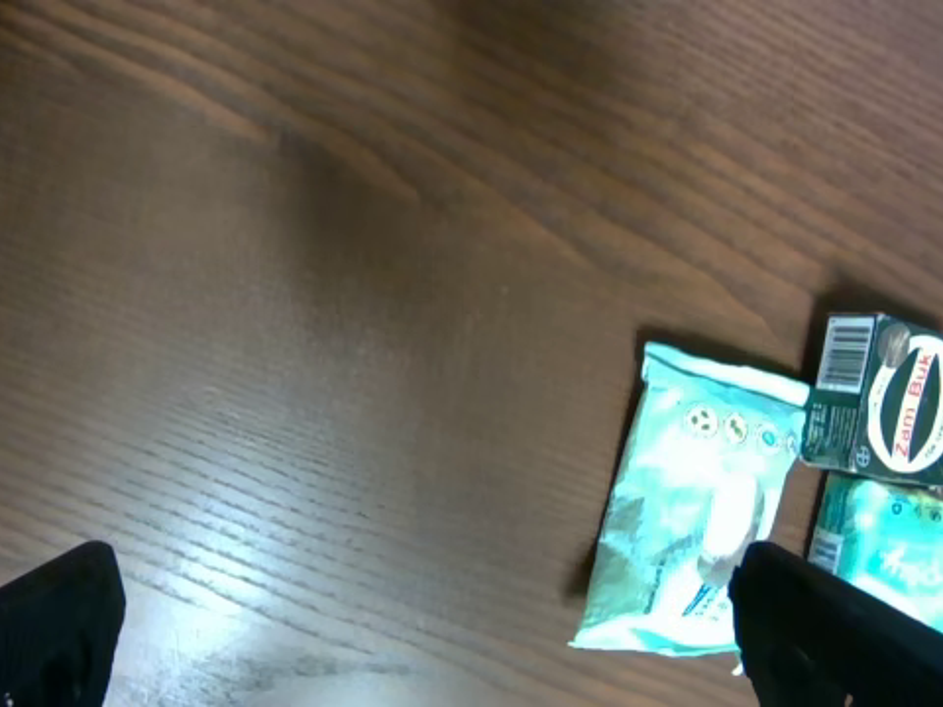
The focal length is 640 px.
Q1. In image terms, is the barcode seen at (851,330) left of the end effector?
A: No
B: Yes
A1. A

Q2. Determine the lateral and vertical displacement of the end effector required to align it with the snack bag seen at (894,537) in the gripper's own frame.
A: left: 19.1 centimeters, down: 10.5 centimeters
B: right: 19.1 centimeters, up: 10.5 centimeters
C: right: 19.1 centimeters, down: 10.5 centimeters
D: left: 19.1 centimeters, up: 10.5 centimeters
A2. C

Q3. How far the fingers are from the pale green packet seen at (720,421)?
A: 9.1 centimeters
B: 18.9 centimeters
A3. B

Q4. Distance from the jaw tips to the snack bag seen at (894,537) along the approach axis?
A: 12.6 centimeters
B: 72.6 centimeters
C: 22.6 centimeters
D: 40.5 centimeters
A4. A

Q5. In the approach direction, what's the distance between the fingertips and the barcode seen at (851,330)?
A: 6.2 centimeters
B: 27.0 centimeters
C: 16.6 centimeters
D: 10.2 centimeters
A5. C

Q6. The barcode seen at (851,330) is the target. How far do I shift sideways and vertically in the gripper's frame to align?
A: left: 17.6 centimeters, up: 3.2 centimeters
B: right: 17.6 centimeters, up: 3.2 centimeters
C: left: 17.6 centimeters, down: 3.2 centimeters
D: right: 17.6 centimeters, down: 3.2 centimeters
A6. D

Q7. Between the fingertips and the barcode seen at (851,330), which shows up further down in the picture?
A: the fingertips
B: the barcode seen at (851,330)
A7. A

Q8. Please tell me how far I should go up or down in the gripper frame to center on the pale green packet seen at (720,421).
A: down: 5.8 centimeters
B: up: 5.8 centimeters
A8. A

